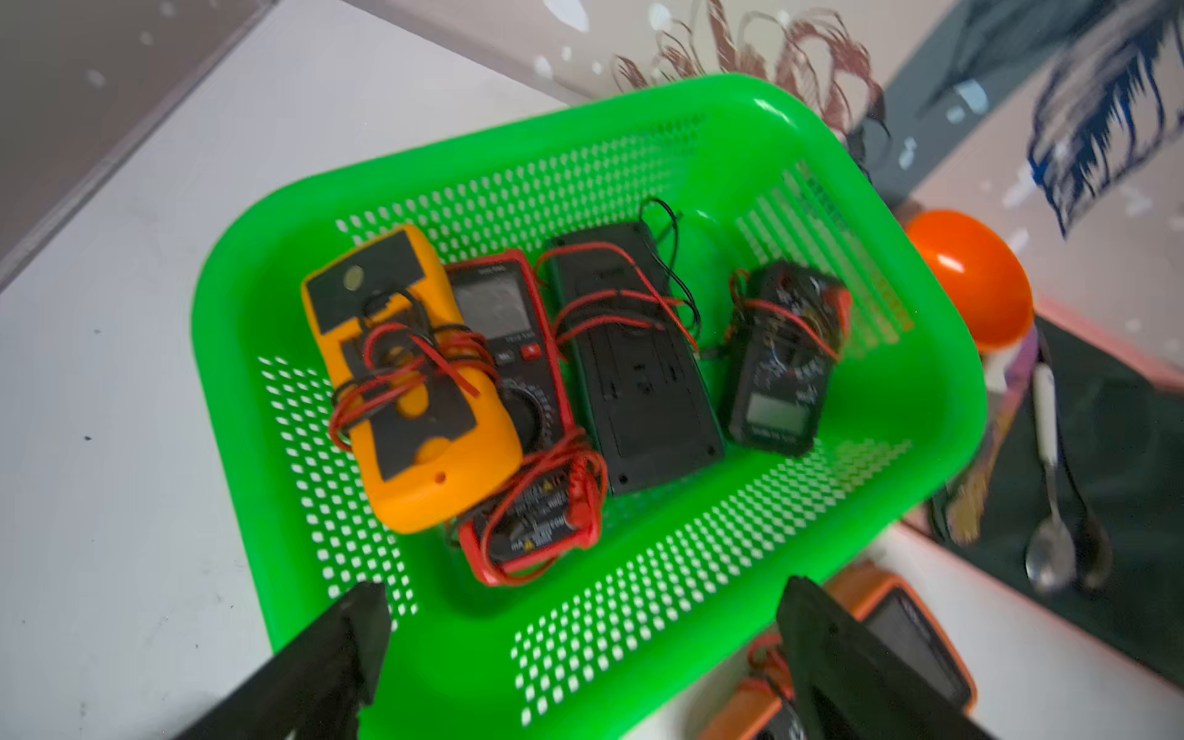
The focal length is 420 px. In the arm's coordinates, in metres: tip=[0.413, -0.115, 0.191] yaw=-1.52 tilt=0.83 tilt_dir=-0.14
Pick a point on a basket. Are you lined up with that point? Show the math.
Basket: pixel (948, 385)
Spot straight below the gripper: (536, 555)
Gap right in the image ≈ 0.236 m
Gap up in the image ≈ 0.084 m
Image right, in the arm's axes = (cos(yaw), sin(yaw)) = (cos(-1.52), sin(-1.52)) = (0.051, -0.999)
Image up, in the arm's axes = (-sin(yaw), cos(yaw)) = (0.999, 0.051)
Move = gap right * image right + gap up * image up = 0.236 * (0.051, -0.999) + 0.084 * (0.999, 0.051) = (0.096, -0.231) m
Target = tip + move = (0.413, -0.115) + (0.096, -0.231) = (0.509, -0.346) m
Length of the move = sqrt(0.096^2 + (-0.231)^2) = 0.250 m
Lined up (within 0.02 m)? 0.250 >= 0.02, so no
